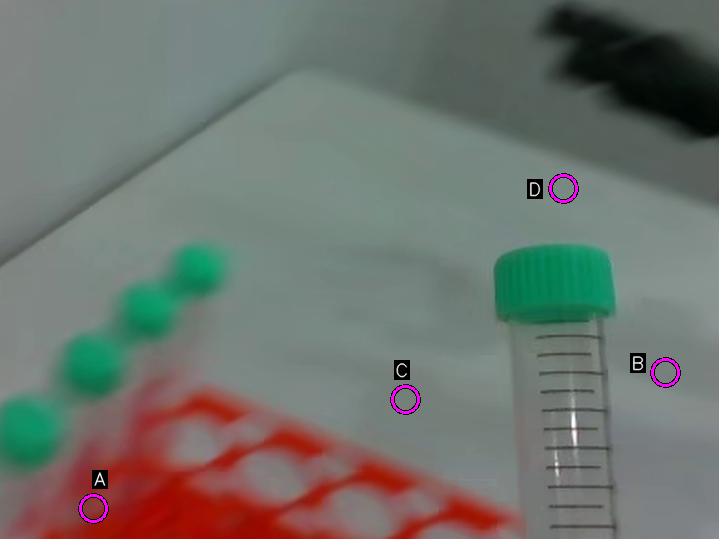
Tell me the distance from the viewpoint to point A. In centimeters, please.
43.2 centimetres

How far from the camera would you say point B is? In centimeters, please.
70.6 centimetres

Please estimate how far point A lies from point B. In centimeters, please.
40.2 centimetres

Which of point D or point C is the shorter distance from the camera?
point C

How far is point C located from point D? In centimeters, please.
34.5 centimetres

